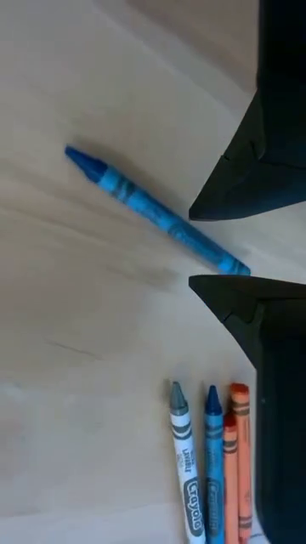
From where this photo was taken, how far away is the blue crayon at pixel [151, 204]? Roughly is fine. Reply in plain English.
The estimated depth of the blue crayon at pixel [151, 204] from the camera is 4 in.
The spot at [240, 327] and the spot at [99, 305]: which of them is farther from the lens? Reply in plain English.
Ranking the spot at [240, 327] and the spot at [99, 305] by depth, the farther comes out as the spot at [99, 305].
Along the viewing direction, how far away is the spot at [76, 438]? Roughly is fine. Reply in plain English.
The spot at [76, 438] is at a depth of 4 in.
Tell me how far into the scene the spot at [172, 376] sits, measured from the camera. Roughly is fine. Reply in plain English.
In camera coordinates, the spot at [172, 376] has a depth of 5 in.
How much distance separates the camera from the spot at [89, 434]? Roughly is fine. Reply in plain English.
From the viewpoint of this photo, the spot at [89, 434] is 4 in away.
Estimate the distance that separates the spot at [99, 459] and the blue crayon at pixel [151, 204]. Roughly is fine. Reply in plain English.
The Euclidean distance from the spot at [99, 459] to the blue crayon at pixel [151, 204] measures 4 in.
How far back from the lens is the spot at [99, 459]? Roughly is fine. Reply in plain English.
The z-distance from the camera to the spot at [99, 459] is 4 in.
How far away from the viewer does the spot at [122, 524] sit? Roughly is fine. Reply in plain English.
In this image, the depth of the spot at [122, 524] is roughly 4 in.
